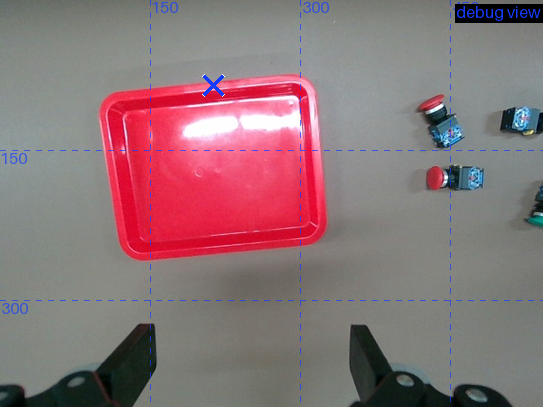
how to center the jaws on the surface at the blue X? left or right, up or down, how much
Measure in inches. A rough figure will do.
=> Left 3 inches / up 8 inches.
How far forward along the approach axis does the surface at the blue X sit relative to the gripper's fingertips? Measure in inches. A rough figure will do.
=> Around 14 inches.
